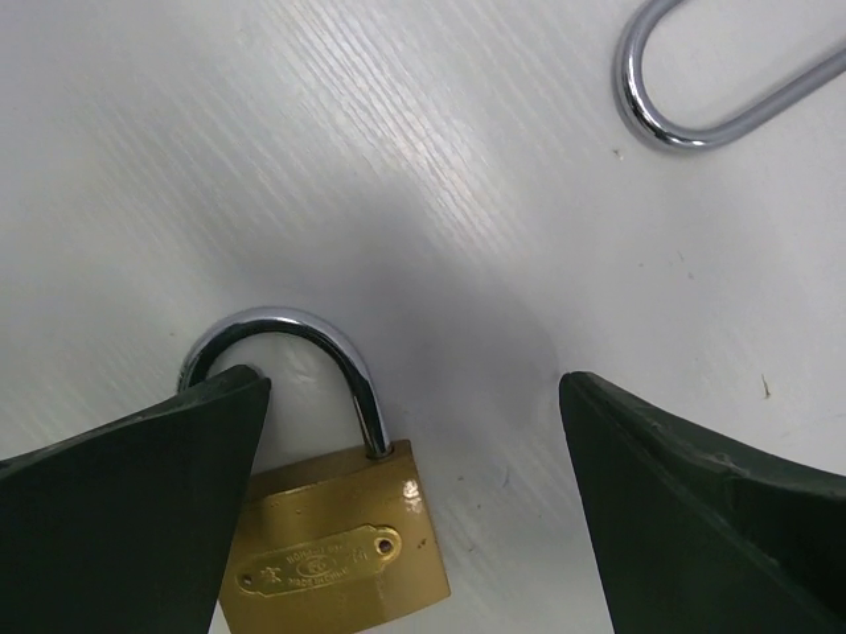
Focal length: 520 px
Seen from the camera, to align the gripper with the curved steel shackle at <251, 322>, should I move the curved steel shackle at <251, 322> left or right?
Right.

If someone wants to set a spoon beside the curved steel shackle at <251, 322> on the same side as the gripper, which side, left or right, in the camera's view should they use?
Right.

With pixel rows counted downward from the top edge, which has the larger row number, the curved steel shackle at <251, 322> or the brass padlock at <336, 555>?
The brass padlock.

